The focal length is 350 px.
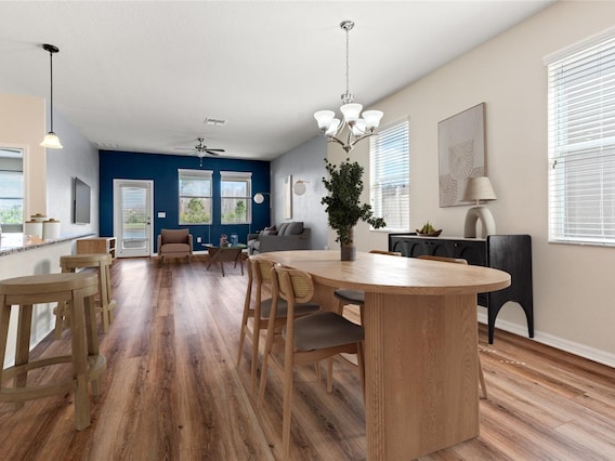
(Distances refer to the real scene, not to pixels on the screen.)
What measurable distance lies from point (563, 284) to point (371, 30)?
2714 millimetres

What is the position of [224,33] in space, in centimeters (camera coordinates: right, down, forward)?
(-77, -185, 328)

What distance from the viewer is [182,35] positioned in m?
3.32

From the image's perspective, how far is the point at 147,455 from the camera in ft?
4.90

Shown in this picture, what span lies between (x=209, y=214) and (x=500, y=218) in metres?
8.36

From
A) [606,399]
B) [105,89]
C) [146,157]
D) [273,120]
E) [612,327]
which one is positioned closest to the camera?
[606,399]

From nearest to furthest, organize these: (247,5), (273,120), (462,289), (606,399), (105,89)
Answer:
1. (462,289)
2. (606,399)
3. (247,5)
4. (105,89)
5. (273,120)

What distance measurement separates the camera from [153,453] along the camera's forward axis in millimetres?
1500

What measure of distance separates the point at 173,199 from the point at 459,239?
335 inches

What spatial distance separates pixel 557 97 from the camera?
277 centimetres

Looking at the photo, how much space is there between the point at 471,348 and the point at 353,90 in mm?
3909

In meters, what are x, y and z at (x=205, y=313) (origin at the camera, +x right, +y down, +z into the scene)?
(-1.11, 0.90, 3.81)

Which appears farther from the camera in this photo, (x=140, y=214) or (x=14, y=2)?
(x=140, y=214)

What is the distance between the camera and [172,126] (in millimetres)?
6613

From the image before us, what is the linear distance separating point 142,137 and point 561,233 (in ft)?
25.4

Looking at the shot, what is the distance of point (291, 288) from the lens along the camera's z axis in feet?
5.13

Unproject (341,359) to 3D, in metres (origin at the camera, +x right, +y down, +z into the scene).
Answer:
(0.25, 0.95, 2.56)

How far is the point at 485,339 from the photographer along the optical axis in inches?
116

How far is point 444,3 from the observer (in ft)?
9.14

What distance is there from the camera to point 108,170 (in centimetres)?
925

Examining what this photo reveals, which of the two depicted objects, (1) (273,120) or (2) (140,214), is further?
(2) (140,214)

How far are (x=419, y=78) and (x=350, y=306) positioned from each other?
289cm

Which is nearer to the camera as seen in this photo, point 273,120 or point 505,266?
point 505,266
